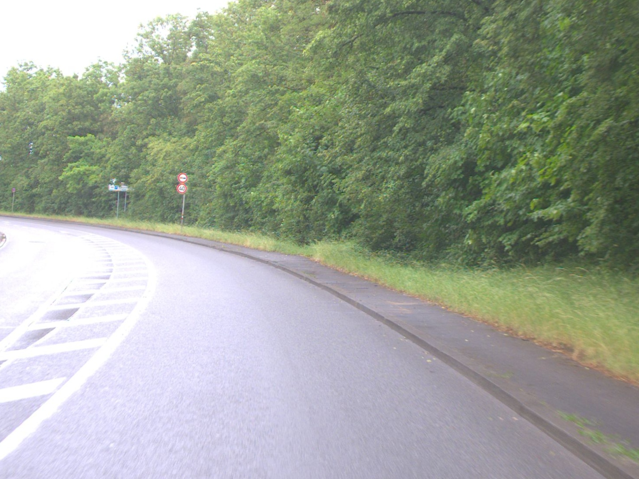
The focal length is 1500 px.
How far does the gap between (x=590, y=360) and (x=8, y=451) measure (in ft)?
24.6

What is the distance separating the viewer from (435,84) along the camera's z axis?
120 feet

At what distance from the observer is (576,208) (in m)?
27.5

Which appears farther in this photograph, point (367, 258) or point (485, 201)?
point (367, 258)

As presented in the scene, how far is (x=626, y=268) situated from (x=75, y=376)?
51.5 feet

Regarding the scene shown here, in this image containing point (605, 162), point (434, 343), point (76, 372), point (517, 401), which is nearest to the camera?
point (517, 401)

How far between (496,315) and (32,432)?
11609 millimetres

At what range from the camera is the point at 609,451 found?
940 centimetres

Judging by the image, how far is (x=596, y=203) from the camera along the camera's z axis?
94.8ft

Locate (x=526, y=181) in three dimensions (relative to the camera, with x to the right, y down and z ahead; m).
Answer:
(4.29, -1.20, 31.20)

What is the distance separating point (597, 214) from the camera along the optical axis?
28771 mm

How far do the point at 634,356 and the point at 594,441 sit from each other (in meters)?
4.95

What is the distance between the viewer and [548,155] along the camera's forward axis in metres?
29.9

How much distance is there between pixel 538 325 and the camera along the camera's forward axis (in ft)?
61.5

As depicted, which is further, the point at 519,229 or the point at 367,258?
the point at 367,258

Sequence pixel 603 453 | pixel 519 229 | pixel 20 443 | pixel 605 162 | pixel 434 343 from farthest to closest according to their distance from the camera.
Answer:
pixel 519 229 > pixel 605 162 > pixel 434 343 > pixel 20 443 > pixel 603 453

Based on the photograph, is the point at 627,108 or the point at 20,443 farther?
the point at 627,108

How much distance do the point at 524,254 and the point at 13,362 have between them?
66.0 feet

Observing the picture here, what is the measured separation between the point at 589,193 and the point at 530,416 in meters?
15.4

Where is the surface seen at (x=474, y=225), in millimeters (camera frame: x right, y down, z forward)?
(3756, -327, 36300)

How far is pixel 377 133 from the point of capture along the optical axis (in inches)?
1607

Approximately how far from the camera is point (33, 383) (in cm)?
1364

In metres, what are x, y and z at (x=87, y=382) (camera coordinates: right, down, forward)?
(-2.14, 1.31, 13.86)
